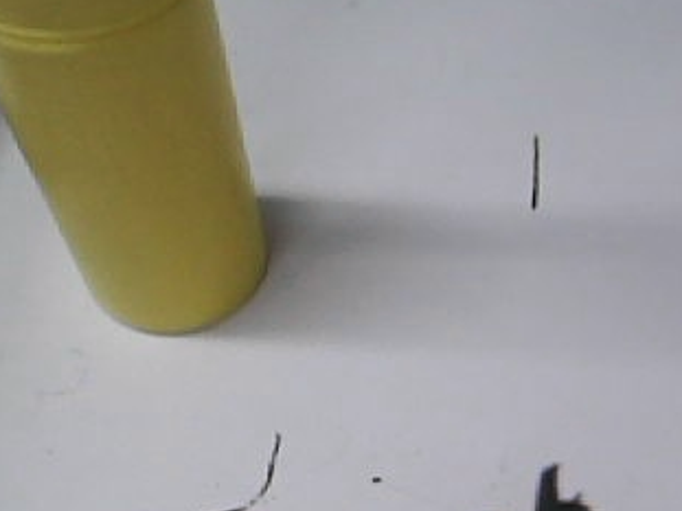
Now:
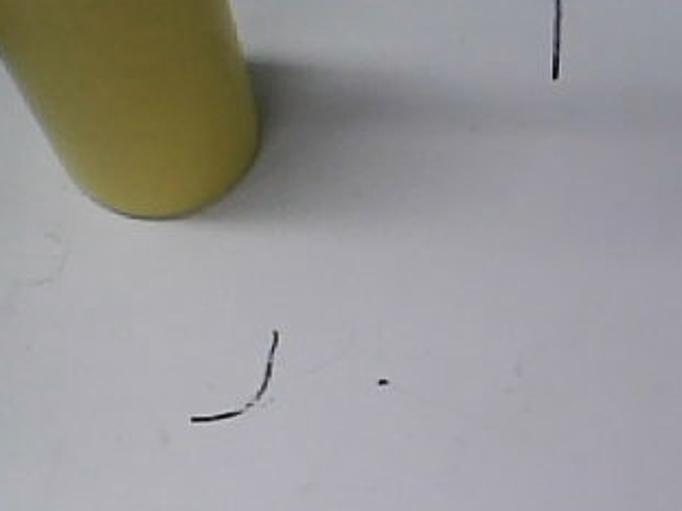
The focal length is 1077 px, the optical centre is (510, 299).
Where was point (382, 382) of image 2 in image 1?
[376, 480]
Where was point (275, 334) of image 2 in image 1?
[277, 437]
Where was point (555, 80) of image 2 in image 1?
[534, 209]
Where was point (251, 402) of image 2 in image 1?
[254, 499]
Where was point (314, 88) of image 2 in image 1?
[316, 218]
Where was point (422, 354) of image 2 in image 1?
[411, 455]
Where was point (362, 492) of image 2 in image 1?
out of view
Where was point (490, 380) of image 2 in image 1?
[474, 479]
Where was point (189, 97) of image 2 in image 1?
[206, 225]
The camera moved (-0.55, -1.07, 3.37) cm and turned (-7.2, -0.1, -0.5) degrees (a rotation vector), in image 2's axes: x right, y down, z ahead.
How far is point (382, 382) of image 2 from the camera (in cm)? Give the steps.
Same point in image 1: (376, 480)
Lens distortion: small
With the camera's turn undone = (376, 480) rotated by (7.2, 0.1, 0.5) degrees = (379, 342)
Disparity in y = 342 - 382 = -40 px
Pixels from centre = 342 - 299 = 43 px
Depth = (focal length · move down - pixels from centre · move ahead) / disparity = (1077 · (-1.07) - 43 · 3.37) / (-40) = (-1152.39 - 144.91) / (-40) = -1297.3 / (-40) = 32.4 cm
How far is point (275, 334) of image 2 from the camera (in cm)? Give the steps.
Same point in image 1: (277, 437)
Lens distortion: small
With the camera's turn undone = (277, 437) rotated by (7.2, 0.1, 0.5) degrees = (280, 299)
Disparity in y = 299 - 334 = -35 px
Pixels from centre = 299 - 299 = 0 px
Depth = (focal length · move down - pixels from centre · move ahead) / disparity = (1077 · (-1.07) - 0 · 3.37) / (-35) = (-1152.39 - 0) / (-35) = -1152.39 / (-35) = 32.9 cm
